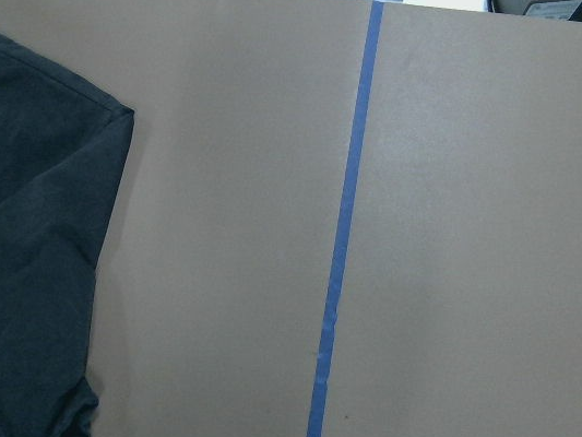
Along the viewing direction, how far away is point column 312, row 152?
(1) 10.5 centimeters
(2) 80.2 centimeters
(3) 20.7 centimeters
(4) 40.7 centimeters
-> 4
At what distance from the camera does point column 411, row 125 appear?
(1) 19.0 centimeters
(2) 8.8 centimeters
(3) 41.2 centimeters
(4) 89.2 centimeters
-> 3
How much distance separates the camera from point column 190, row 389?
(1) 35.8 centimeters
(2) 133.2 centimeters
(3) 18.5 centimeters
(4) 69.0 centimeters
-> 1
